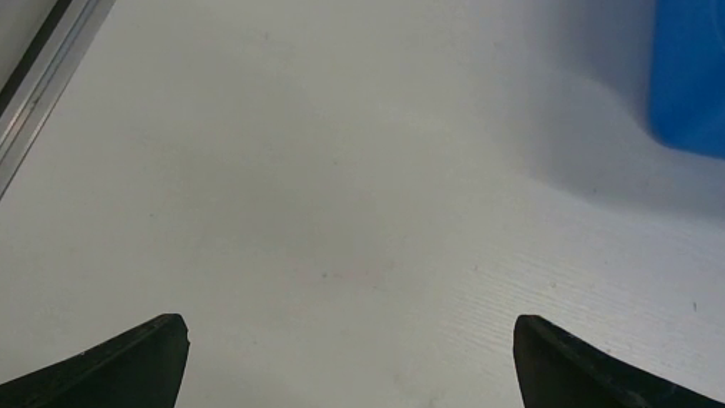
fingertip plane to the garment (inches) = no garment in view
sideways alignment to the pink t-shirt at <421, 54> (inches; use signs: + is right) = not in the image
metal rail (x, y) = <19, 115>
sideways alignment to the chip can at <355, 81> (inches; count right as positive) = not in the image
